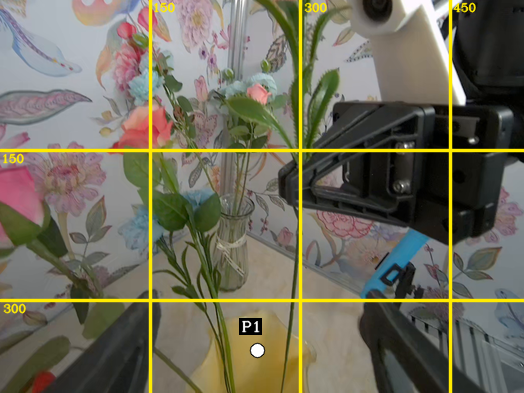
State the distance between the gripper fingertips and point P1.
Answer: Roughly 31.3 cm.
